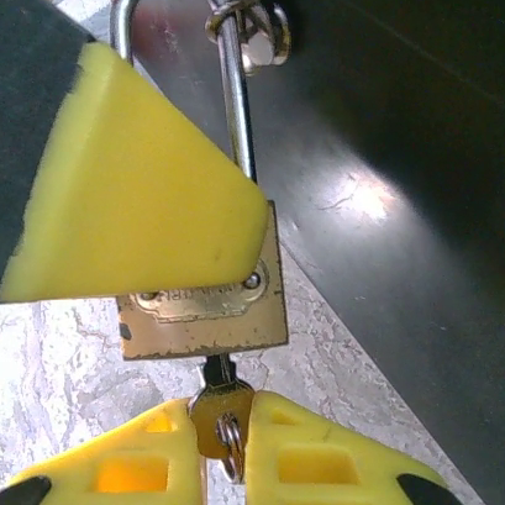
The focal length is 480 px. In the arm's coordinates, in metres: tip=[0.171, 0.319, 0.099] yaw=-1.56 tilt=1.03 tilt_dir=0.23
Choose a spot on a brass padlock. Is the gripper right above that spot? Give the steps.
Brass padlock: at (208, 321)
Going straight down, the gripper lands at: (224, 423)
Gap right in the picture ≈ 0.005 m (measured in the arm's xy plane; from this camera angle, the point appears left of the landing spot)
Gap up in the picture ≈ 0.014 m
Picture right, in the arm's axes = (cos(yaw), sin(yaw)) = (cos(-1.56), sin(-1.56)) = (0.011, -1.000)
Picture up, in the arm's axes = (-sin(yaw), cos(yaw)) = (1.000, 0.011)
Move = gap right * picture right + gap up * picture up = 0.005 * (0.011, -1.000) + 0.014 * (1.000, 0.011) = (0.014, -0.005) m
Goal = tip + move = (0.171, 0.319) + (0.014, -0.005) = (0.185, 0.314) m
Length of the move = sqrt(0.014^2 + (-0.005)^2) = 0.015 m
Lined up (within 0.02 m)? 0.015 < 0.02, so yes
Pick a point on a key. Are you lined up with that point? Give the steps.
Key: at (217, 420)
Going straight down, the gripper lands at: (224, 423)
Gap right in the picture ≈ 0.002 m
Gap up in the picture ≈ 0.000 m
Picture right, in the arm's axes = (cos(yaw), sin(yaw)) = (cos(-1.56), sin(-1.56)) = (0.011, -1.000)
Picture up, in the arm's axes = (-sin(yaw), cos(yaw)) = (1.000, 0.011)
Move = gap right * picture right + gap up * picture up = 0.002 * (0.011, -1.000) + 0.000 * (1.000, 0.011) = (0.000, -0.002) m
Goal = tip + move = (0.171, 0.319) + (0.000, -0.002) = (0.171, 0.317) m
Length of the move = sqrt(0.000^2 + (-0.002)^2) = 0.002 m
Lined up (within 0.02 m)? 0.002 < 0.02, so yes
